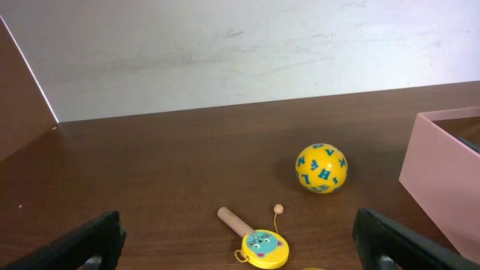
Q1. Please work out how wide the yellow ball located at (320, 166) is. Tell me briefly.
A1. Width-wise, the yellow ball located at (320, 166) comes in at 67 millimetres.

